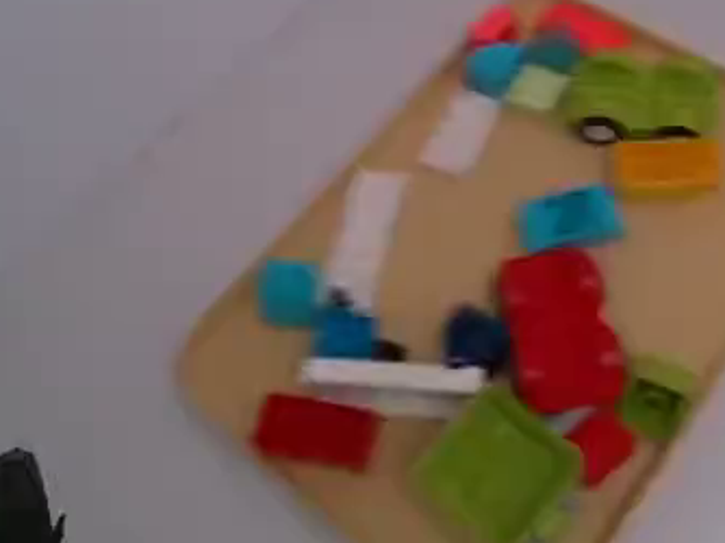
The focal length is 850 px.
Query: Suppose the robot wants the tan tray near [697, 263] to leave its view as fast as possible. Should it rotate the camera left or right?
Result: left
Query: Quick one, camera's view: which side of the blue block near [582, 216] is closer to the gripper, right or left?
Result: left
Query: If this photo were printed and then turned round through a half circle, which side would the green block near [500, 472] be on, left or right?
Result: left
